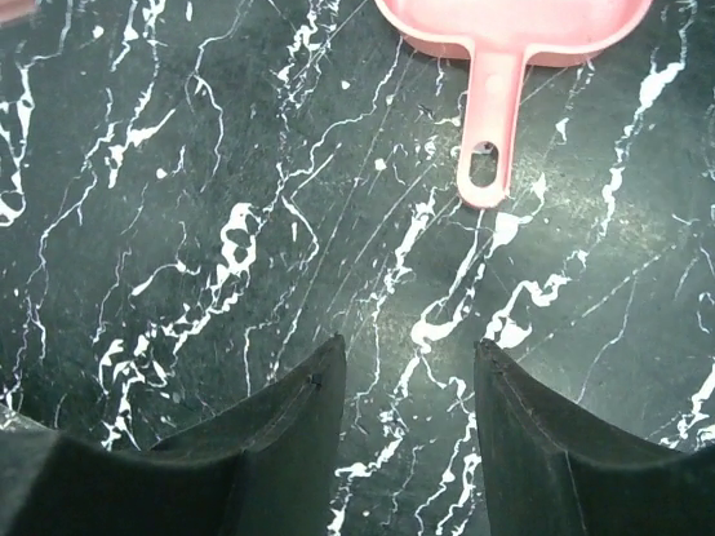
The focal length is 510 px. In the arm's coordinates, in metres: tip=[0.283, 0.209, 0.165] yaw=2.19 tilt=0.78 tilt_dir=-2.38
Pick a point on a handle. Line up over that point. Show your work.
Handle: pixel (497, 72)
Going straight down, the gripper lands at: (444, 294)
Gap right in the image ≈ 0.027 m
Gap up in the image ≈ 0.113 m
Image right, in the arm's axes = (cos(yaw), sin(yaw)) = (cos(2.19), sin(2.19)) = (-0.580, 0.814)
Image up, in the arm's axes = (-sin(yaw), cos(yaw)) = (-0.814, -0.580)
Move = gap right * image right + gap up * image up = 0.027 * (-0.580, 0.814) + 0.113 * (-0.814, -0.580) = (-0.108, -0.044) m
New position = tip + move = (0.283, 0.209) + (-0.108, -0.044) = (0.175, 0.165) m
Distance to move = sqrt((-0.108)^2 + (-0.044)^2) = 0.117 m
Lined up before moving (within 0.02 m)? 0.117 >= 0.02, so no
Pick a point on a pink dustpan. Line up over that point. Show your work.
Pink dustpan: pixel (506, 21)
Going straight down, the gripper lands at: (444, 294)
Gap right in the image ≈ 0.032 m
Gap up in the image ≈ 0.149 m
Image right, in the arm's axes = (cos(yaw), sin(yaw)) = (cos(2.19), sin(2.19)) = (-0.580, 0.814)
Image up, in the arm's axes = (-sin(yaw), cos(yaw)) = (-0.814, -0.580)
Move = gap right * image right + gap up * image up = 0.032 * (-0.580, 0.814) + 0.149 * (-0.814, -0.580) = (-0.140, -0.060) m
New position = tip + move = (0.283, 0.209) + (-0.140, -0.060) = (0.143, 0.149) m
Distance to move = sqrt((-0.140)^2 + (-0.060)^2) = 0.152 m
Lined up before moving (within 0.02 m)? 0.152 >= 0.02, so no
